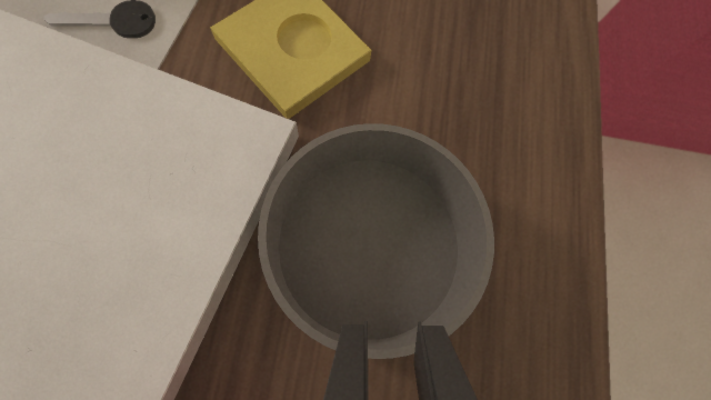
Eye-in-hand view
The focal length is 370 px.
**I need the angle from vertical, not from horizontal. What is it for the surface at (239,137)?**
90°

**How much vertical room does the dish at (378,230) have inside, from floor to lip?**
32 millimetres

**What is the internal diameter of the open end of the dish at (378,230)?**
85 millimetres

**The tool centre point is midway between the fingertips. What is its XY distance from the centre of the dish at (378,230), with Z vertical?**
38 millimetres

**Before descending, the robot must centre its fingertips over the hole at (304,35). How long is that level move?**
151 millimetres

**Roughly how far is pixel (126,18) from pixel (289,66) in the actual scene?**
93 millimetres

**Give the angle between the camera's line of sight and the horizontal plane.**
74°

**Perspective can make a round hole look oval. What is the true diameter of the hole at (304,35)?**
29 millimetres

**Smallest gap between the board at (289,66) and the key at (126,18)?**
33 millimetres

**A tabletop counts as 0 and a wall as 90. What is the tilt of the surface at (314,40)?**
0°

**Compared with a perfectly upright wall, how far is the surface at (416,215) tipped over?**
90°

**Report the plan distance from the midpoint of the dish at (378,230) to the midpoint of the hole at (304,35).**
114 millimetres

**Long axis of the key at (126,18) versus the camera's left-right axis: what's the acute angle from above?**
6°

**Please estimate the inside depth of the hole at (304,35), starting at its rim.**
5 millimetres

